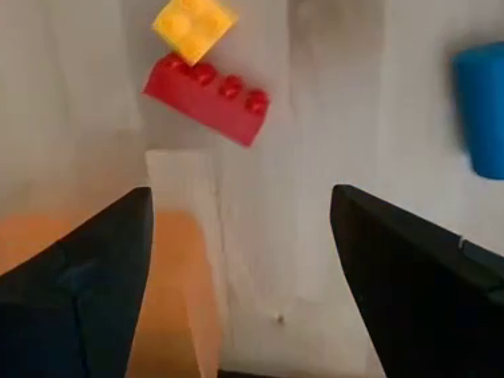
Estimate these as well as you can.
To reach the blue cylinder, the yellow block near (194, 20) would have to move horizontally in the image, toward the right.
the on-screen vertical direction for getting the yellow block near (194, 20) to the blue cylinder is down
